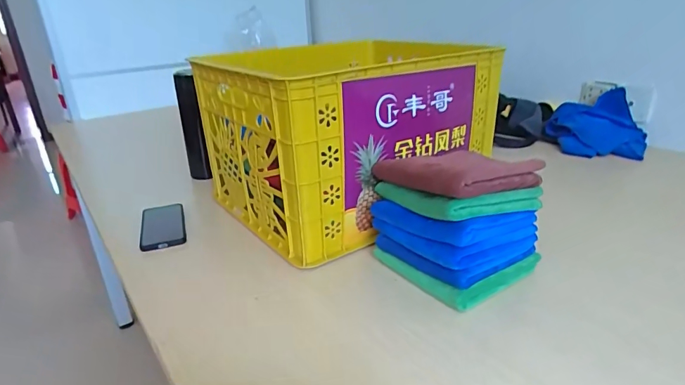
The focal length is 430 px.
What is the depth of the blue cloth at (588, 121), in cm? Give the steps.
Edge pixels: (544, 133), (646, 133)
Real size across the line of sight: about 28.3 cm
Size in pixels = 646 - 544 = 102 px
Distance from the camera = focal length * real size / size in pixels = 430 * 28.3 / 102 = 119.3 cm
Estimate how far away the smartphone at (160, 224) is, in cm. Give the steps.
Edge pixels: (163, 205), (162, 248)
Real size across the line of sight: about 8.0 cm
Size in pixels = sqrt((163 - 162)^2 + (248 - 205)^2) = 43 px
Distance from the camera = focal length * real size / size in pixels = 430 * 8.0 / 43 = 80.0 cm
